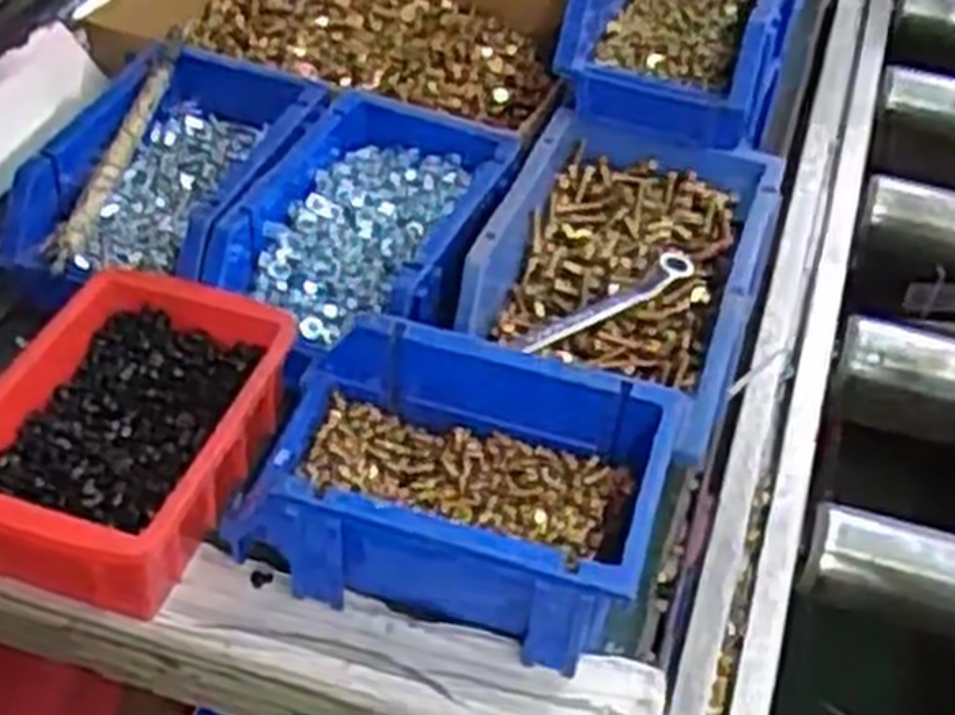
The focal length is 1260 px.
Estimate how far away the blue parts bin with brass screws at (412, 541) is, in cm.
50.7
